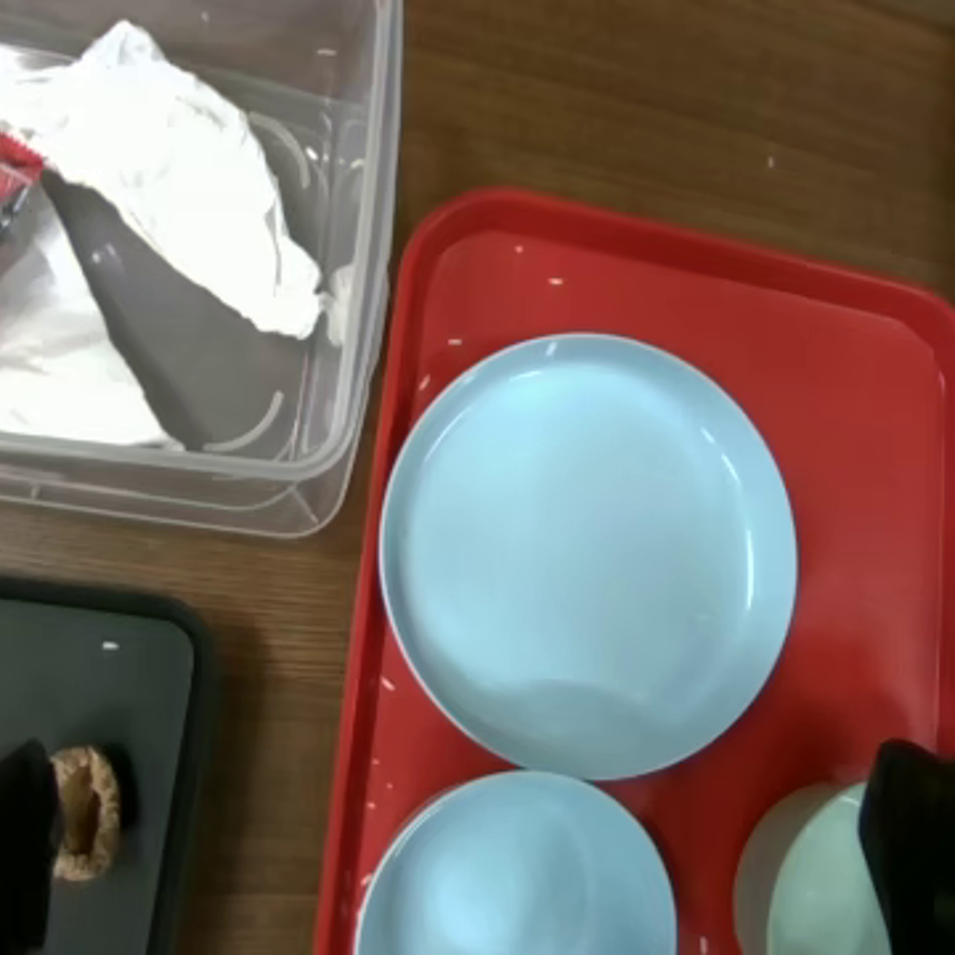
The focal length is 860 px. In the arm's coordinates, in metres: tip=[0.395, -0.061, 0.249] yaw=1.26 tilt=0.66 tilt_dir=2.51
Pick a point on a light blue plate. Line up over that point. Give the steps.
Light blue plate: at (587, 539)
Going straight down, the gripper lands at: (310, 666)
Offset right in the picture ≈ 0.116 m
Offset up in the picture ≈ 0.055 m
Picture right, in the arm's axes = (cos(yaw), sin(yaw)) = (cos(1.26), sin(1.26)) = (0.306, 0.952)
Picture up, in the arm's axes = (-sin(yaw), cos(yaw)) = (-0.952, 0.306)
Move = offset right · picture right + offset up · picture up = 0.116 · (0.306, 0.952) + 0.055 · (-0.952, 0.306) = (-0.017, 0.127) m
Target = tip + move = (0.395, -0.061) + (-0.017, 0.127) = (0.378, 0.066) m
Distance to move = √((-0.017)² + 0.127²) = 0.128 m
Lined up already (within 0.02 m)? 0.128 ≥ 0.02, so no
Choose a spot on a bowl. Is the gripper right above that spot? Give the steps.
Bowl: at (523, 871)
Going straight down, the gripper lands at: (310, 666)
Offset right in the picture ≈ 0.086 m
Offset up in the picture ≈ -0.079 m
Picture right, in the arm's axes = (cos(yaw), sin(yaw)) = (cos(1.26), sin(1.26)) = (0.306, 0.952)
Picture up, in the arm's axes = (-sin(yaw), cos(yaw)) = (-0.952, 0.306)
Move = offset right · picture right + offset up · picture up = 0.086 · (0.306, 0.952) + (-0.079) · (-0.952, 0.306) = (0.102, 0.058) m
Target = tip + move = (0.395, -0.061) + (0.102, 0.058) = (0.497, -0.003) m
Distance to move = √(0.102² + 0.058²) = 0.117 m
Lined up (within 0.02 m)? 0.117 ≥ 0.02, so no
